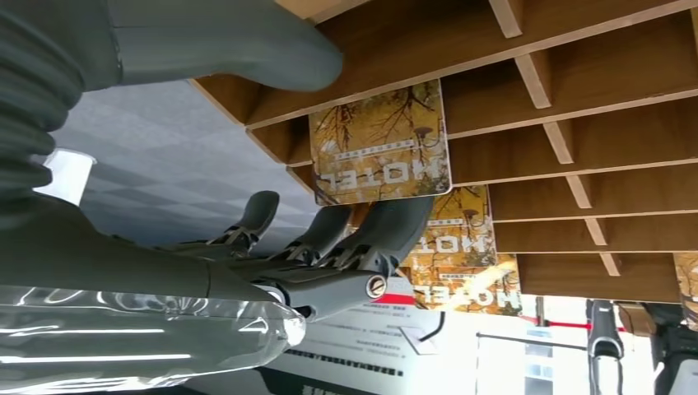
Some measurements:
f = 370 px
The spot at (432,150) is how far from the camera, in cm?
I'd say 15.6cm.
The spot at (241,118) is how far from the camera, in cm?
I'd say 16.8cm.
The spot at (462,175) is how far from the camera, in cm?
I'd say 18.0cm.
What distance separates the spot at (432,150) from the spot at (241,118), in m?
approx 0.087m
